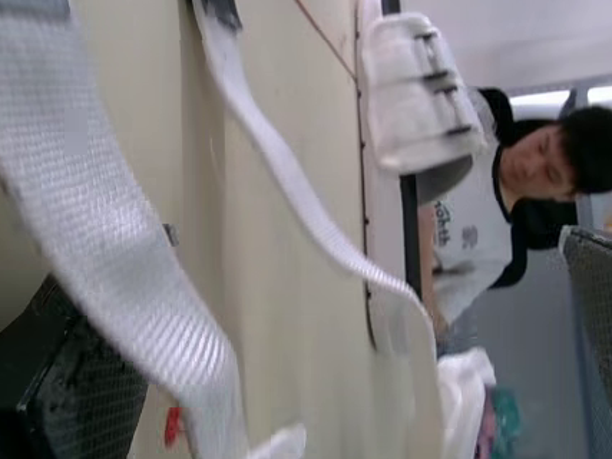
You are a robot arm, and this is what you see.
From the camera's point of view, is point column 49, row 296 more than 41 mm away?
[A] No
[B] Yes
B
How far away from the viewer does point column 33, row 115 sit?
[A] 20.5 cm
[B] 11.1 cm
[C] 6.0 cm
C
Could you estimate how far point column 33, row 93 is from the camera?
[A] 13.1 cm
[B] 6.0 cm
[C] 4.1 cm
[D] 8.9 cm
B
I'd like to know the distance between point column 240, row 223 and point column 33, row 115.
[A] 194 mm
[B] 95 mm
B
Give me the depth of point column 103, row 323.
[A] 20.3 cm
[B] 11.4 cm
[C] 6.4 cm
C
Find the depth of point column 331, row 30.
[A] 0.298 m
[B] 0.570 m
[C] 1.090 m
A
